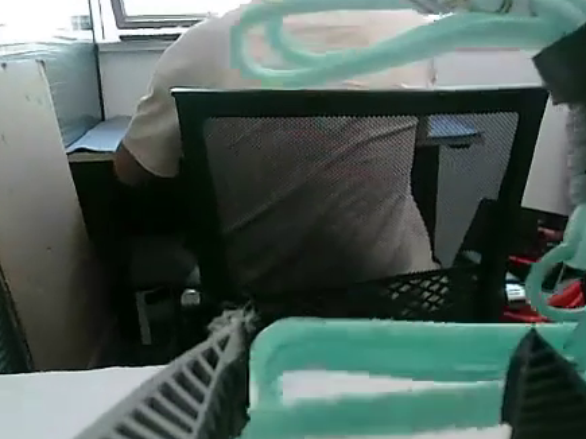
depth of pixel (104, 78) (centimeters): 217
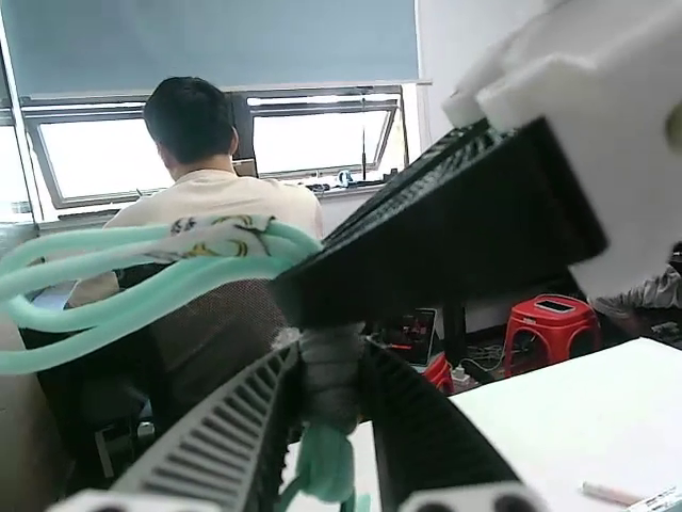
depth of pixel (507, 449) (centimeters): 54
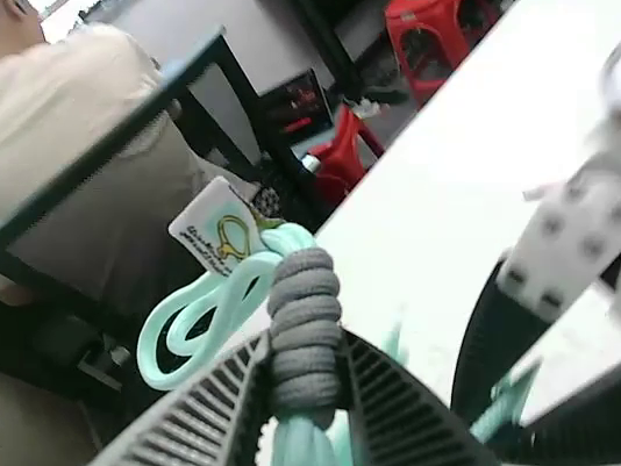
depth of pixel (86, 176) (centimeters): 75
